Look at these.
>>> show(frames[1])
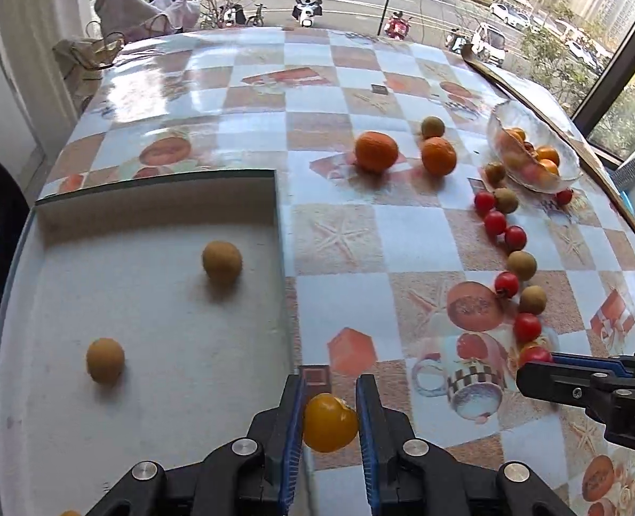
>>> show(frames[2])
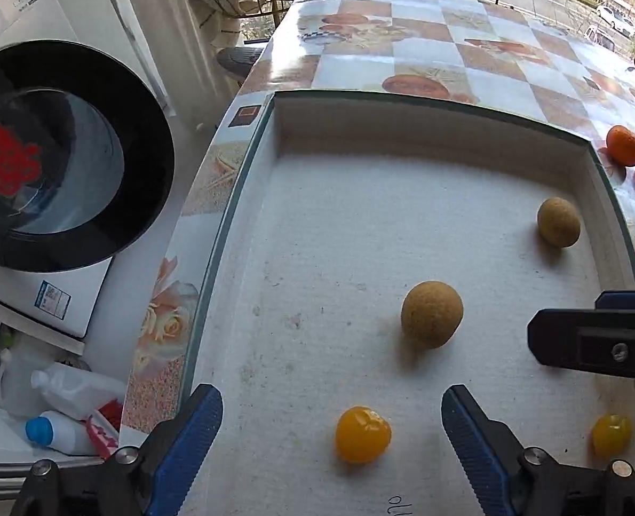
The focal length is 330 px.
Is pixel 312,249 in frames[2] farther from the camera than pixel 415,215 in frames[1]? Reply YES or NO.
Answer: NO.
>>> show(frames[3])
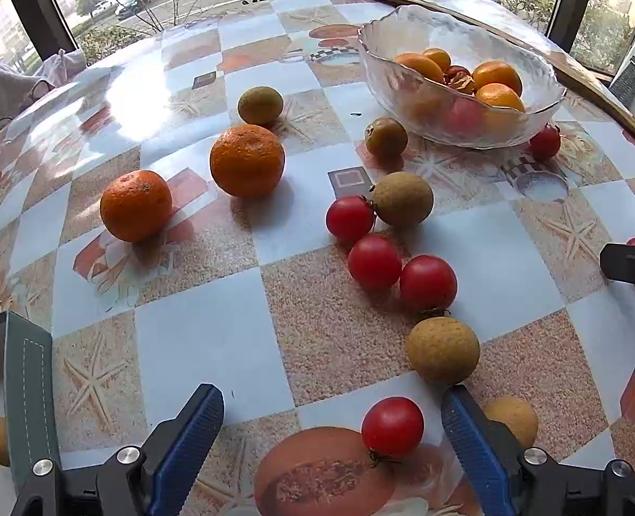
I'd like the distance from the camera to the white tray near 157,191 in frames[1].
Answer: 22.5 cm.
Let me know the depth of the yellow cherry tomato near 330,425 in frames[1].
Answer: 10.4 cm.
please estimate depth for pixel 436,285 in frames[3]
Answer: 11.4 cm.
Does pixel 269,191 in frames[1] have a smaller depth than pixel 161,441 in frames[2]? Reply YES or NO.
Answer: NO.
